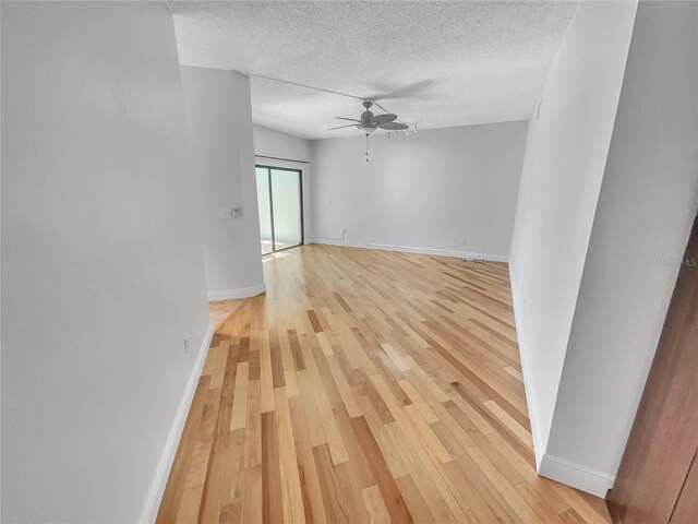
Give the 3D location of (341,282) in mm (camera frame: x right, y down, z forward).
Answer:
(-114, 325, 4516)

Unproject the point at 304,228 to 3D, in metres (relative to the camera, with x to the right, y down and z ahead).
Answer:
(-1.19, -0.90, 7.55)

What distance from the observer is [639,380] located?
1.15 metres

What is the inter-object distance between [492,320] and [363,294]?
5.35 feet

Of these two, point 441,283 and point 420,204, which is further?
point 420,204

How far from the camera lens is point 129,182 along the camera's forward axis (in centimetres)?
123

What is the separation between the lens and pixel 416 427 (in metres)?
1.68

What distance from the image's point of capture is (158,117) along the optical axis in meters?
1.63

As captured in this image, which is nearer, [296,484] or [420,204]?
[296,484]

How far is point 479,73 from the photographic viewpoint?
3.11 meters

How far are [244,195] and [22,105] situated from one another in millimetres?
2915

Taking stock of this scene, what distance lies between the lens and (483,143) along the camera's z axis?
18.2 feet

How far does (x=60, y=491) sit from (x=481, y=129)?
262 inches

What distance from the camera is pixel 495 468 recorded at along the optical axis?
4.66ft

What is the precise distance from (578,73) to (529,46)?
115cm

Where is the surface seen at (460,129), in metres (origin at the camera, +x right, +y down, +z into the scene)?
(2.26, -2.68, 5.68)

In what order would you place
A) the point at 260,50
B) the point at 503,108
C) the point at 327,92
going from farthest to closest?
the point at 503,108 > the point at 327,92 > the point at 260,50

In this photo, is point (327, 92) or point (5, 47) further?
point (327, 92)

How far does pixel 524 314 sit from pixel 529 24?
241 centimetres

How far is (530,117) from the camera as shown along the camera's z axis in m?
4.78

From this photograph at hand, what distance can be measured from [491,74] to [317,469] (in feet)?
13.1

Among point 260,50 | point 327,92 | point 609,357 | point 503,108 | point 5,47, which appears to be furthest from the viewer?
point 503,108

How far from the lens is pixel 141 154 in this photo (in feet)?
4.52
